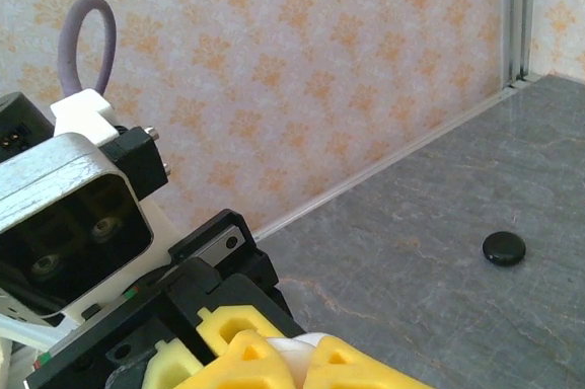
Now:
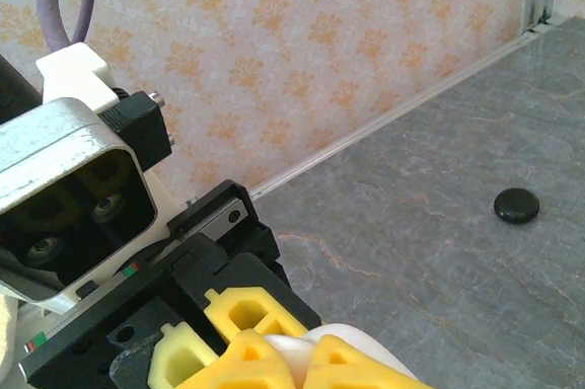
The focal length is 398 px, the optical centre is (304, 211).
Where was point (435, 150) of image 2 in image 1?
[425, 196]
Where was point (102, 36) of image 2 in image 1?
[113, 92]
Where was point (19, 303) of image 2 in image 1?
[13, 348]
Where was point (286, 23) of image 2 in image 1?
[283, 80]
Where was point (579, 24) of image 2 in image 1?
[553, 81]
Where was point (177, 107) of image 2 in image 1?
[180, 156]
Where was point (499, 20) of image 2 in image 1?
[480, 77]
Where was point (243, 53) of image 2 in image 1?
[243, 106]
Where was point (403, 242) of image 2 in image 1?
[396, 285]
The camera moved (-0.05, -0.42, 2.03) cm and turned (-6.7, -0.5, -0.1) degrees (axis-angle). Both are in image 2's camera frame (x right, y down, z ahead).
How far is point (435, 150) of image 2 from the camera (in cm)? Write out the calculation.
Match in image 1: (425, 196)
Lens distortion: small
With the camera's turn undone = (425, 196) rotated by (6.7, 0.5, 0.1) degrees = (430, 149)
Shift in x = 430 - 435 = -5 px, too small to triangulate
Estimated depth: about 59.4 cm
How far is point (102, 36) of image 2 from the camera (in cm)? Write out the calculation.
Match in image 1: (113, 92)
Lens distortion: small
With the camera's turn undone = (113, 92) rotated by (6.7, 0.5, 0.1) degrees = (109, 39)
Shift in x = 109 - 102 = 7 px, too small to triangulate
Estimated depth: about 50.6 cm
